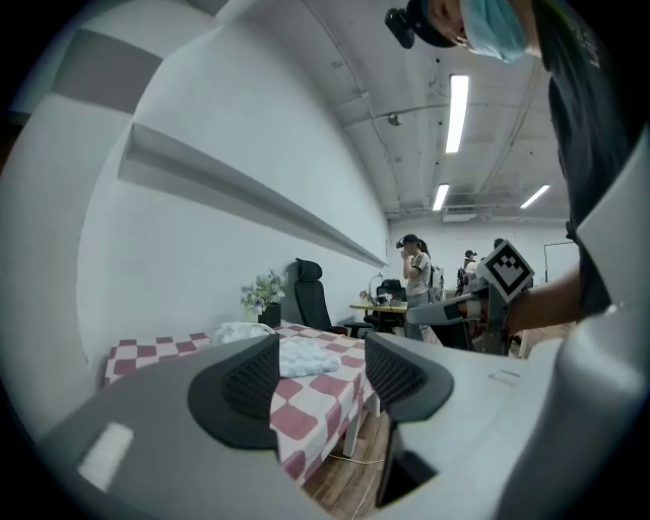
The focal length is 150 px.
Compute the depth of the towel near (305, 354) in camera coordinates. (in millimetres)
Close to 443 millimetres.

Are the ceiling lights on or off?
The ceiling lights are on.

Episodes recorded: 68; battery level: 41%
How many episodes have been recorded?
68 episodes have been recorded.

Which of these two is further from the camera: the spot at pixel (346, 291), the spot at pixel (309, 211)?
The spot at pixel (346, 291), it's more distant.

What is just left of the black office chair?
A potted plant

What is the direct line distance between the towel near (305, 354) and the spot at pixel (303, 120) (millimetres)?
Close to 1582 millimetres.

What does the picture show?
A wide-angle view past gripper jaws shows a white room with a table under a checkered cloth, a potted plant, an office chair and several people.

